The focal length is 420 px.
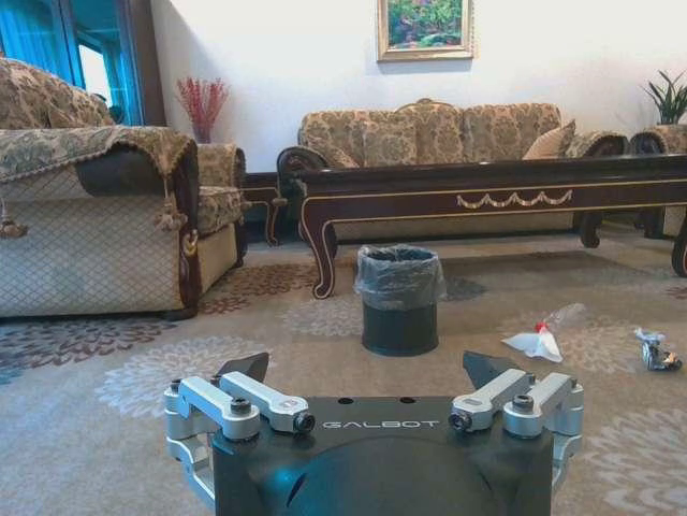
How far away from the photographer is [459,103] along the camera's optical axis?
11.692 ft

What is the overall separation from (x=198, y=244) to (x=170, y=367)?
0.613m

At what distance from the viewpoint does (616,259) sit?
6.970 feet

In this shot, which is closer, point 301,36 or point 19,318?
point 19,318

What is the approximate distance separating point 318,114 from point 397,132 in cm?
64.8

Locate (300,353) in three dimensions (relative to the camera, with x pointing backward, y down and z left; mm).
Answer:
(-1225, 258, 131)

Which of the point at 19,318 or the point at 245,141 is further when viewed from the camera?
the point at 245,141

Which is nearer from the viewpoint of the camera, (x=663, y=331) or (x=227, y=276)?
(x=663, y=331)

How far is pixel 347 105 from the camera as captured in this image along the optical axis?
3547 mm

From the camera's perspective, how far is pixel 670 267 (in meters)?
1.936

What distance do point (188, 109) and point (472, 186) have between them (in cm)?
260.2

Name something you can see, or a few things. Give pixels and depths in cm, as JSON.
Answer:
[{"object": "small shiny scrap", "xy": [655, 353], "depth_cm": 101.4}, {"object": "dark wood table", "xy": [505, 194], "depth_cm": 165.4}, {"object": "white paper wad", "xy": [536, 342], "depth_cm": 114.4}, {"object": "black trash bin", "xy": [399, 298], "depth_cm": 113.1}]

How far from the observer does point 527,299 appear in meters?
1.593

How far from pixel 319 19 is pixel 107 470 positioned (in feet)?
11.615

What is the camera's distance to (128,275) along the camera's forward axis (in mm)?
1469

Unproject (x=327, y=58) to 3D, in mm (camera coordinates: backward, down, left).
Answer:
(-3465, -1688, 143)

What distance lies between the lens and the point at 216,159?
219.6 cm

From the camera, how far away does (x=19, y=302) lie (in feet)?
4.868
